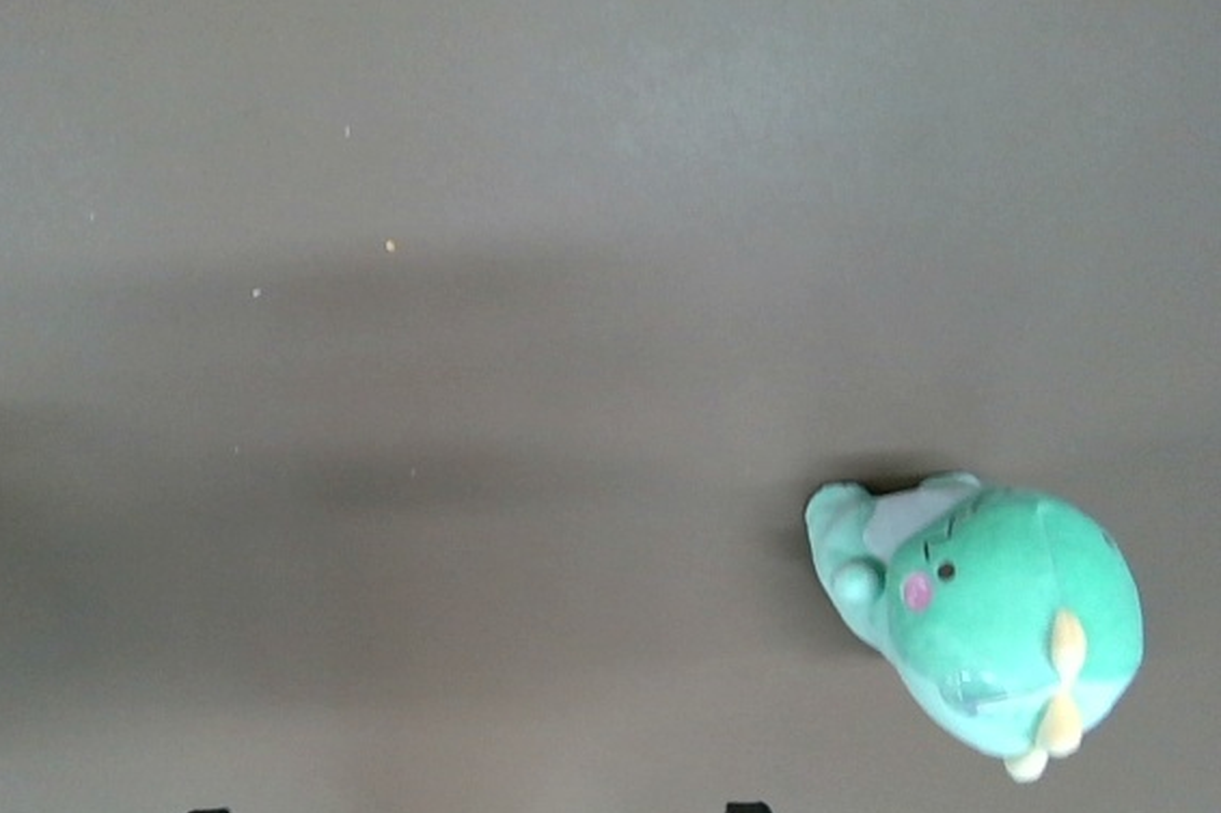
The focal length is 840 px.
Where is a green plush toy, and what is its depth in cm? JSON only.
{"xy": [997, 598], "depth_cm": 34.8}
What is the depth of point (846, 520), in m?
0.46
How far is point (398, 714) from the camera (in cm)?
58.3
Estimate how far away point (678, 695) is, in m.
0.57
